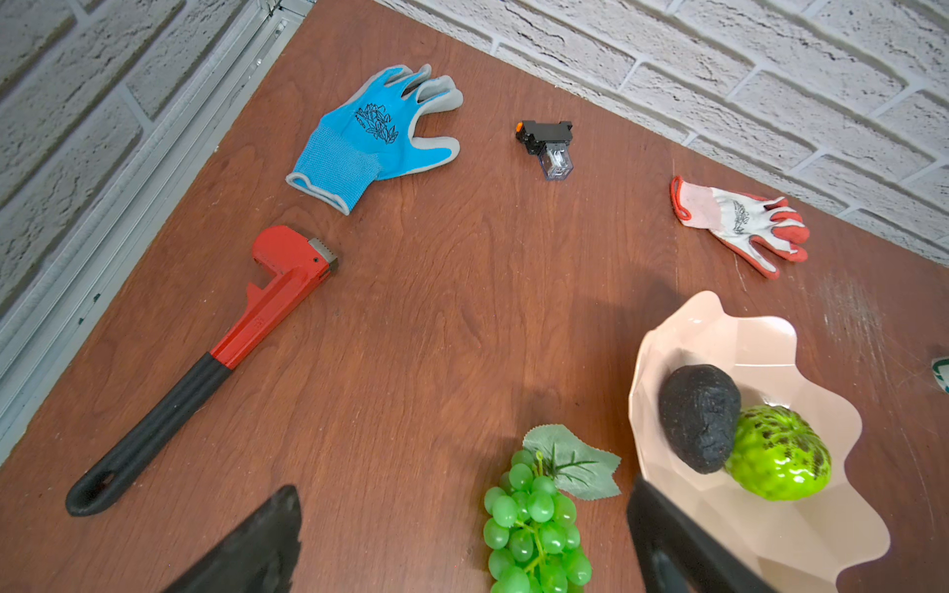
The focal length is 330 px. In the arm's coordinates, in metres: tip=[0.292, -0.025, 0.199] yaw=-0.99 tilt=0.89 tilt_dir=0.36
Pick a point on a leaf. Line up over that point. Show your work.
Leaf: at (581, 468)
Spot straight below the gripper: (406, 466)
Error right in the image ≈ 0.134 m
Error up in the image ≈ -0.002 m
Image right, in the arm's axes = (cos(yaw), sin(yaw)) = (cos(-0.99), sin(-0.99)) = (0.549, -0.836)
Image up, in the arm's axes = (-sin(yaw), cos(yaw)) = (0.836, 0.549)
Move = error right × image right + error up × image up = 0.134 × (0.549, -0.836) + (-0.002) × (0.836, 0.549) = (0.072, -0.113) m
Target = tip + move = (0.292, -0.025) + (0.072, -0.113) = (0.364, -0.138) m
Length of the move = √(0.072² + (-0.113)²) = 0.134 m
Lined up before the move (within 0.02 m)? 0.134 ≥ 0.02, so no
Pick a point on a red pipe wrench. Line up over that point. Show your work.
Red pipe wrench: at (301, 262)
Spot straight below the gripper: (406, 466)
Error right in the image ≈ -0.099 m
Error up in the image ≈ 0.149 m
Image right, in the arm's axes = (cos(yaw), sin(yaw)) = (cos(-0.99), sin(-0.99)) = (0.549, -0.836)
Image up, in the arm's axes = (-sin(yaw), cos(yaw)) = (0.836, 0.549)
Move = error right × image right + error up × image up = -0.099 × (0.549, -0.836) + 0.149 × (0.836, 0.549) = (0.070, 0.165) m
Target = tip + move = (0.292, -0.025) + (0.070, 0.165) = (0.362, 0.140) m
Length of the move = √(0.070² + 0.165²) = 0.179 m
Lined up before the move (within 0.02 m)? 0.179 ≥ 0.02, so no
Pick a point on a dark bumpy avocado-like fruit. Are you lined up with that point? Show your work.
Dark bumpy avocado-like fruit: at (700, 398)
Spot straight below the gripper: (406, 466)
Error right in the image ≈ 0.253 m
Error up in the image ≈ 0.050 m
Image right, in the arm's axes = (cos(yaw), sin(yaw)) = (cos(-0.99), sin(-0.99)) = (0.549, -0.836)
Image up, in the arm's axes = (-sin(yaw), cos(yaw)) = (0.836, 0.549)
Move = error right × image right + error up × image up = 0.253 × (0.549, -0.836) + 0.050 × (0.836, 0.549) = (0.181, -0.184) m
Target = tip + move = (0.292, -0.025) + (0.181, -0.184) = (0.473, -0.209) m
Length of the move = √(0.181² + (-0.184)²) = 0.258 m
Lined up (within 0.02 m)? 0.258 ≥ 0.02, so no
